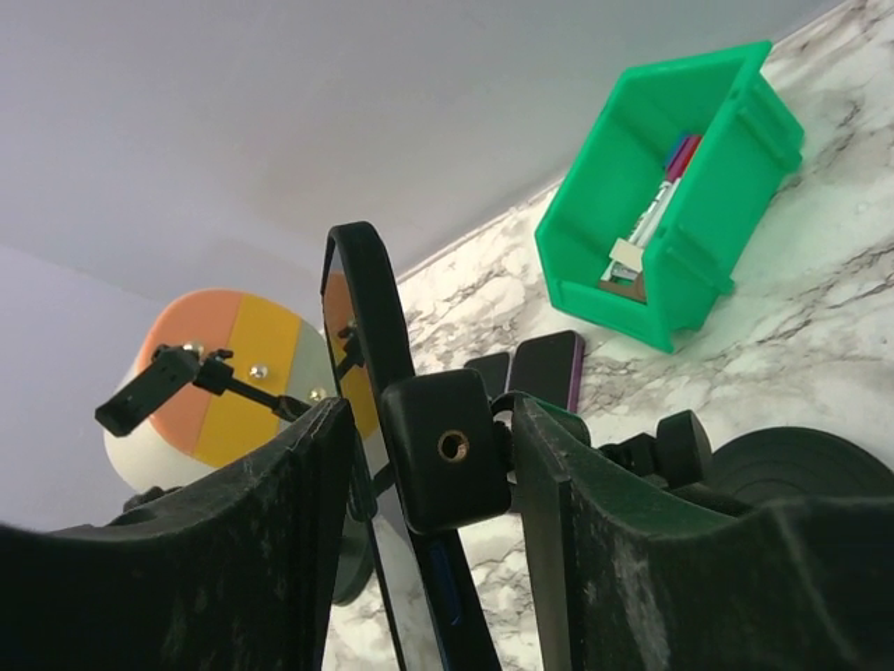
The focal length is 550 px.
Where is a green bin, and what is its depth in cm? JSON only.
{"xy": [749, 161], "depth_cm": 32.8}
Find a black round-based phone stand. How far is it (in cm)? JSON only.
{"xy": [784, 462], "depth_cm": 27.3}
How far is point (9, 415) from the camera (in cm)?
77.3
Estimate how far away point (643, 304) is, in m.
0.348
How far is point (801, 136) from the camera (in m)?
0.348
